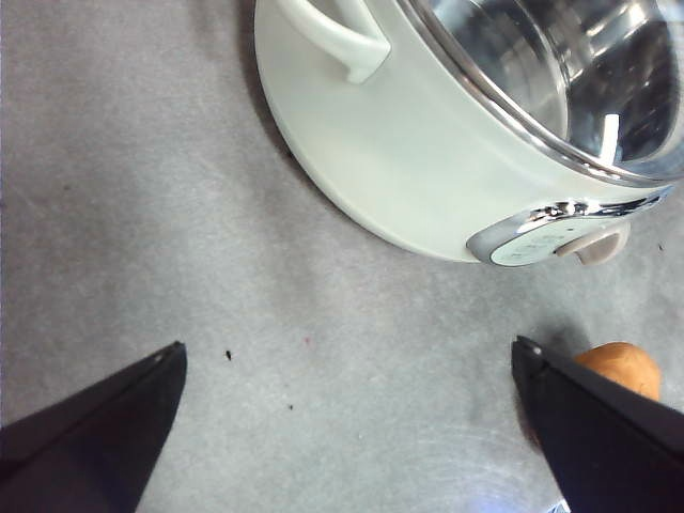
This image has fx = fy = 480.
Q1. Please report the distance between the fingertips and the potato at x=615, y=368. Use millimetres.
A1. Around 251 mm to the potato at x=615, y=368.

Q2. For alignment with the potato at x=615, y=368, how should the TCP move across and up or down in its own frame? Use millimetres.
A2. The alignment correction needed for the potato at x=615, y=368 in the end effector's frame is 170 mm to the right and 104 mm down.

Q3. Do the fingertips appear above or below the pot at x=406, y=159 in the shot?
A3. The fingertips appear below the pot at x=406, y=159 in the shot.

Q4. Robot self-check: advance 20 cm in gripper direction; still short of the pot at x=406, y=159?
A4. No.

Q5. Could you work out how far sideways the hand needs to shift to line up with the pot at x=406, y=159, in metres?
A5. 0.025 m to the right to line up with the pot at x=406, y=159.

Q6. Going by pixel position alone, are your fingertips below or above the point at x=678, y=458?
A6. In the image, the fingertips are above the point at x=678, y=458.

